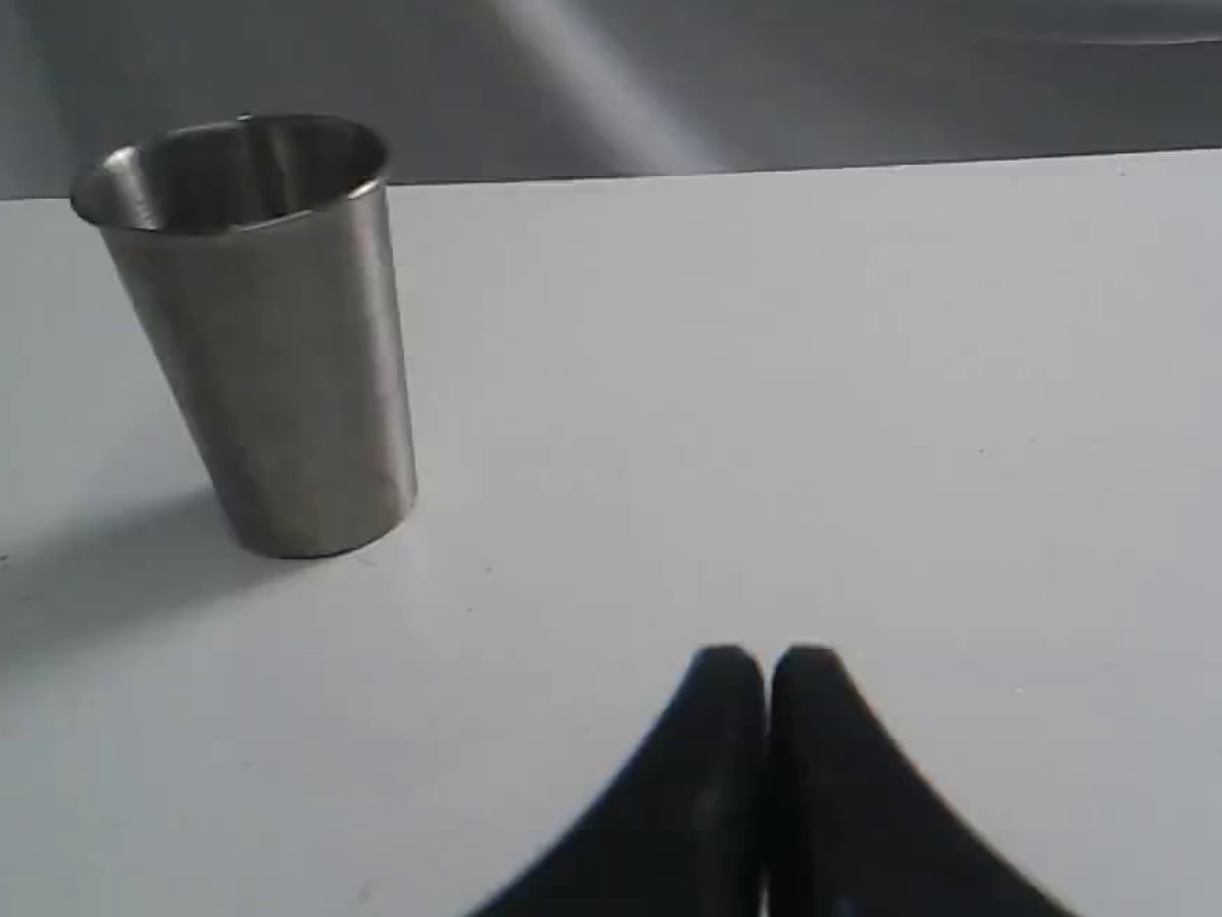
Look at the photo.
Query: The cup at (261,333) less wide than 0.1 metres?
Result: yes
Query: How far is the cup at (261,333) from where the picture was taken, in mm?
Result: 358 millimetres
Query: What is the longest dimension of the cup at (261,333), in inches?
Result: 5.6 inches
